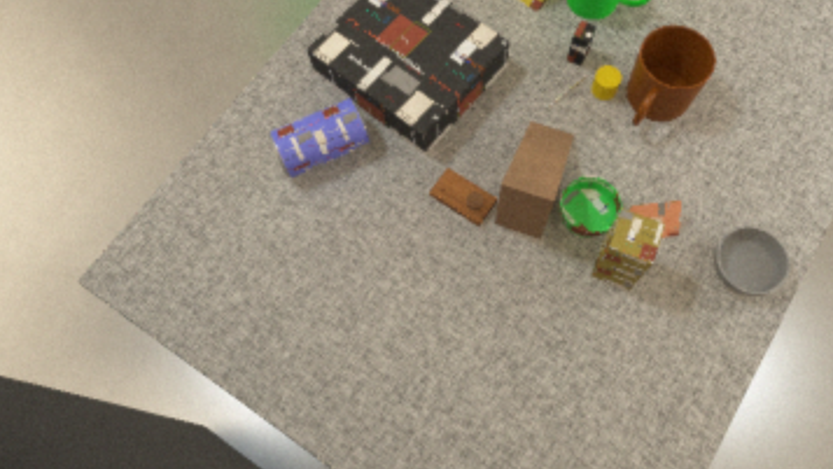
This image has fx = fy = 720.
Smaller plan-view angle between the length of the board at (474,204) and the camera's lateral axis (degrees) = 35
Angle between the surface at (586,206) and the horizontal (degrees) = 0
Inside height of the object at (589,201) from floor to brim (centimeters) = 2.9
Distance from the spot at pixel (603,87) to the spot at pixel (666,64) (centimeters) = 11.0
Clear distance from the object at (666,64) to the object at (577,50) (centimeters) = 6.7
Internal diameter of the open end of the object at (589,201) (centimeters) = 7.5
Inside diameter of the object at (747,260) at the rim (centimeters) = 8.2
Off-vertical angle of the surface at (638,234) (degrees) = 90
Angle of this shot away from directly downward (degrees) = 19
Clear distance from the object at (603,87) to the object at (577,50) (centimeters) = 3.0
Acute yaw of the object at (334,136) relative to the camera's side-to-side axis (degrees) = 25
